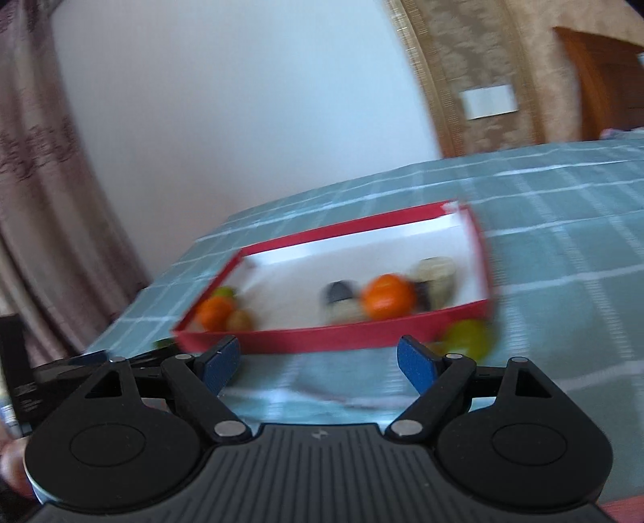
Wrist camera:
Operator: nearer the camera? the box at column 334, row 338 or the yellow-green fruit at column 469, row 338
Robot: The yellow-green fruit
Operator: Straight-line distance, the yellow-green fruit at column 469, row 338 to pixel column 279, row 317, in centimeters?
Robot: 20.3 cm
Operator: How far is pixel column 479, row 279 from the box at column 334, row 338, in centimeters?
Robot: 13.6 cm
Operator: Which of the two, pixel column 107, row 247 or pixel column 281, row 407, is further from the camera?
Robot: Pixel column 107, row 247
Operator: What's nearer the camera in this picture, pixel column 548, row 244 or pixel column 82, row 277?
Robot: Pixel column 548, row 244
Operator: Is the camera closer to pixel column 279, row 317 than to pixel column 296, row 143?
Robot: Yes
Operator: Tell me the distance from the viewpoint to pixel column 479, row 279. Give it in centimeters.
Robot: 23.7 cm
